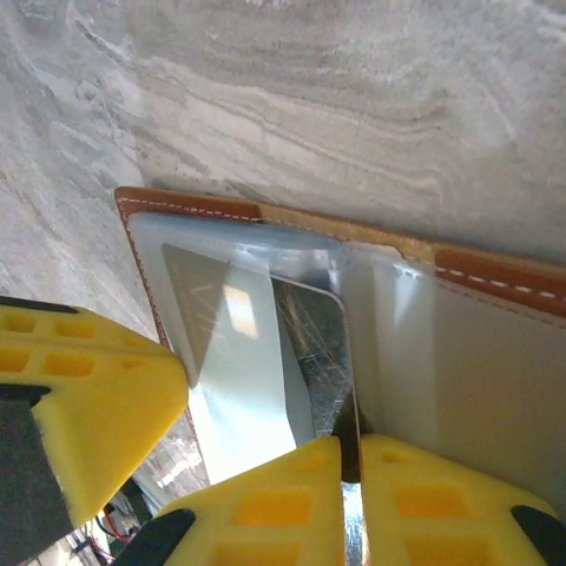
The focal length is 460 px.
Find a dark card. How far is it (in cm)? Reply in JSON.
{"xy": [323, 354], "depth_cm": 8.8}
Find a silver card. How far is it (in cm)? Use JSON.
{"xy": [235, 366], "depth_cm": 10.8}
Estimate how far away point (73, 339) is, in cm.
11.9
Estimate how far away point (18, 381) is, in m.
0.10
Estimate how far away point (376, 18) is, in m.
0.06
